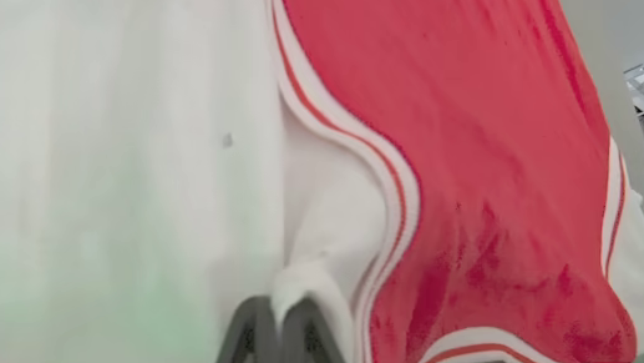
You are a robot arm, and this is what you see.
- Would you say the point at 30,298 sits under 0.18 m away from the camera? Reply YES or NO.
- YES
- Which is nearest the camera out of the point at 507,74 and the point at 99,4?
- Looks like the point at 99,4.
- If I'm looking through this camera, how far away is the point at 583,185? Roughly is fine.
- Approximately 0.36 m.
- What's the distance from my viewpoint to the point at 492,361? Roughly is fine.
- The camera is 0.28 m from the point at 492,361.
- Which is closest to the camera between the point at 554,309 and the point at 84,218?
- The point at 84,218, I think.
